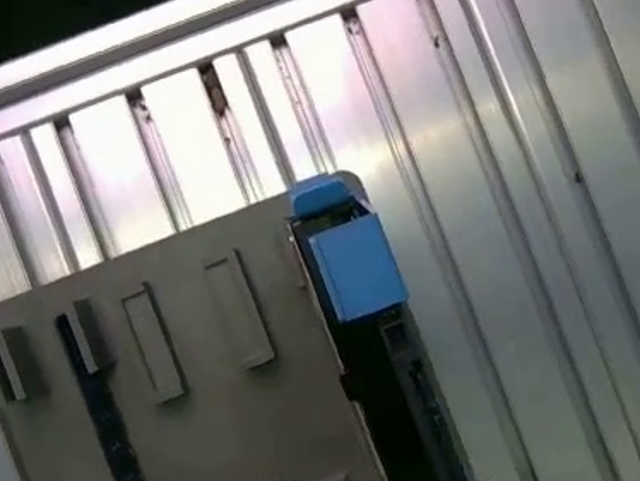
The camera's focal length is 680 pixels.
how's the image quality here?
a bit soft, with bright glare up top
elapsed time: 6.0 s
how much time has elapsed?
6.0 seconds have elapsed.
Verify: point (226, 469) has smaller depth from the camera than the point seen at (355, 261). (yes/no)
No
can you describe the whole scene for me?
a grey panel with raised rectangular shapes sits at the lower left, with a blue part attached near its upper right corner and a dark gap below it. behind it is a shiny silvery surface with long parallel ridges. the view is tilted, and the top left corner is dark.
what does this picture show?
a grey panel with raised rectangular outlines and a bright blue piece at its corner, in front of a ribbed metallic surface.
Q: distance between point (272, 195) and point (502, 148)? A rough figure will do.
About 12 centimetres
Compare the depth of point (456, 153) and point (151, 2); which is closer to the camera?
Point (456, 153)
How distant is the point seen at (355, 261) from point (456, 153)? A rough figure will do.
About 18 centimetres
